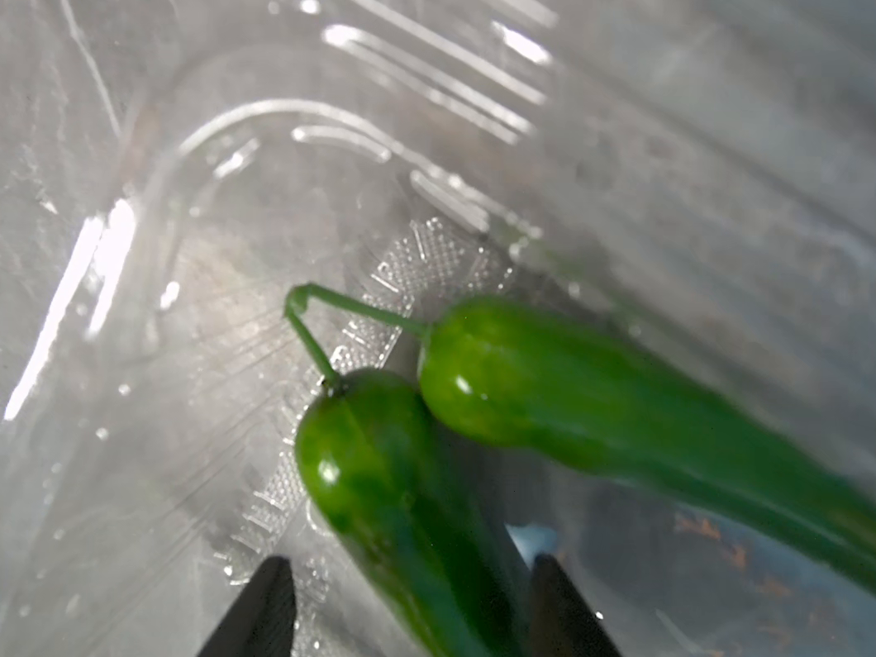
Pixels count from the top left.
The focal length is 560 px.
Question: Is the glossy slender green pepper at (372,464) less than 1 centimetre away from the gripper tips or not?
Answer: no

